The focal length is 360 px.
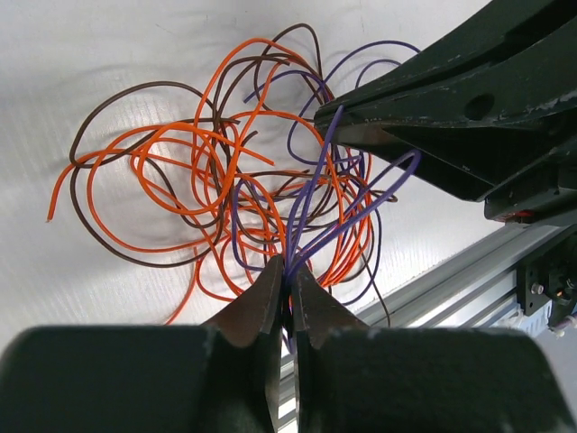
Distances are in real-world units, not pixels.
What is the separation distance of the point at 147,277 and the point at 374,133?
5.51 inches

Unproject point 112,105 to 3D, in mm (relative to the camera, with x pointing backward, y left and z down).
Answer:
(-171, 81, -58)

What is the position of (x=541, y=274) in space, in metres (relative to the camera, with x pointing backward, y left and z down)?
(-0.383, -0.296, 0.055)

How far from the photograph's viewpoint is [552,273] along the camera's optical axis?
0.382 metres

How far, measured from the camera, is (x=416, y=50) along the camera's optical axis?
248 millimetres

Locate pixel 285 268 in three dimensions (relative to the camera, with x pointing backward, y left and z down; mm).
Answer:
(-125, -2, 15)

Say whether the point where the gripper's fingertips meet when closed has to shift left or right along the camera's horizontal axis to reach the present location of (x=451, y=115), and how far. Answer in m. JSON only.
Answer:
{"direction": "right", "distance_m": 0.061}

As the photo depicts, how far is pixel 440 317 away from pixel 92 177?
310 mm

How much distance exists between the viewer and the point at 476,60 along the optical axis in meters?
0.115

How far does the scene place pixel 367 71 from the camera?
9.18 inches

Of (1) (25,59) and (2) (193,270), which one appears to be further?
(2) (193,270)

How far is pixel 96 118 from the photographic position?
0.169 m

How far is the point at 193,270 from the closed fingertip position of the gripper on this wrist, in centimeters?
7.5

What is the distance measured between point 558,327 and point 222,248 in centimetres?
45.4

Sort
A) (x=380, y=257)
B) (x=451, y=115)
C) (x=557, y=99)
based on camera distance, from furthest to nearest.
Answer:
(x=380, y=257) > (x=451, y=115) > (x=557, y=99)

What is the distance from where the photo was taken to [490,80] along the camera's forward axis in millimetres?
108

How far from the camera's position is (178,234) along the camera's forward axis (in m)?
0.198

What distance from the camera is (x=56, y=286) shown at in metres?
0.175

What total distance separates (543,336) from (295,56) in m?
0.456

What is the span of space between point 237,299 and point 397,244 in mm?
212

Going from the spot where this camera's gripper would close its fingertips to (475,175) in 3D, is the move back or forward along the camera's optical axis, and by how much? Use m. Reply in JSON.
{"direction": "back", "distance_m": 0.022}

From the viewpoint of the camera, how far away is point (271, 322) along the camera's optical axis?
7.7cm

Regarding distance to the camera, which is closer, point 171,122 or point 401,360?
point 401,360

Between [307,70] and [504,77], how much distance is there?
130 mm

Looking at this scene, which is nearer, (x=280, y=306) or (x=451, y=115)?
(x=280, y=306)

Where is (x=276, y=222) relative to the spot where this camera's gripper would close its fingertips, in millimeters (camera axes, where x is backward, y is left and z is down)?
(-68, 0, -19)

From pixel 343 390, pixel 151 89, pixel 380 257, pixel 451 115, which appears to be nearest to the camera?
pixel 343 390
